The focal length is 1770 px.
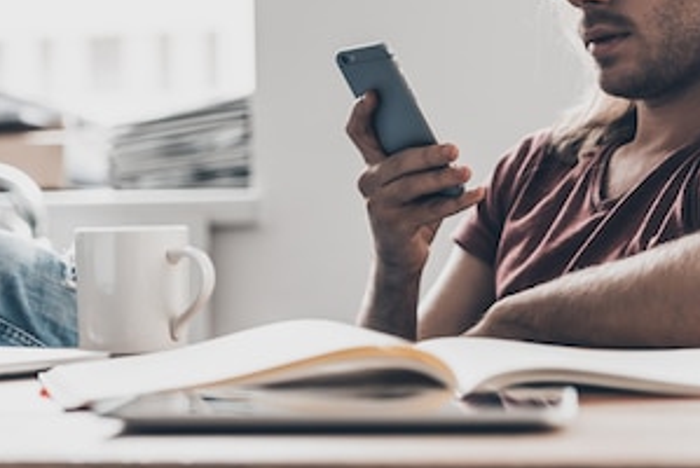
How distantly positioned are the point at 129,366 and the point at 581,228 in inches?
29.5

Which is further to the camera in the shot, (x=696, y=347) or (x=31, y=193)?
(x=31, y=193)

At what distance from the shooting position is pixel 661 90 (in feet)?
5.48

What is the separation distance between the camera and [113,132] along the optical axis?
8.29ft

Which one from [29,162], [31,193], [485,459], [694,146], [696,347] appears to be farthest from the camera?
[29,162]

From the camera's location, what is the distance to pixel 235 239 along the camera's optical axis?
2.34 m

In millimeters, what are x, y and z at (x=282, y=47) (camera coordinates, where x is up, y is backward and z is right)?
(243, -2309, -89)

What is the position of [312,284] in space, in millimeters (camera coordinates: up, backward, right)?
(-65, -2319, -49)

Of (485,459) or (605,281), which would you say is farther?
(605,281)

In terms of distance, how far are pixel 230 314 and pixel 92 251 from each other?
114 centimetres

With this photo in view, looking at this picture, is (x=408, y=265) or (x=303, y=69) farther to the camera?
(x=303, y=69)

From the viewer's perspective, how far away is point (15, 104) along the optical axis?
101 inches

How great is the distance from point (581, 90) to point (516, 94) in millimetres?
84

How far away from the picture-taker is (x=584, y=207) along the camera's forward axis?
5.60 ft

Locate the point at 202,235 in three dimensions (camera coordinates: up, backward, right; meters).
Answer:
(0.00, -2.32, -0.19)

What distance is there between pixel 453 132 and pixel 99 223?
50 cm

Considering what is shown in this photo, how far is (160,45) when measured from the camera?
2.85 m

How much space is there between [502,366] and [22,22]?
2163 millimetres

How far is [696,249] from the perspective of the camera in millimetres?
1187

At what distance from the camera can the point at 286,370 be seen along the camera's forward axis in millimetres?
861

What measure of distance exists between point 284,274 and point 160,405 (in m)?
1.51

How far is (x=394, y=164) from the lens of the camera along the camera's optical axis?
155cm

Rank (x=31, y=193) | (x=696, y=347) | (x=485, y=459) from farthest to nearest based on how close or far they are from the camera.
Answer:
(x=31, y=193)
(x=696, y=347)
(x=485, y=459)
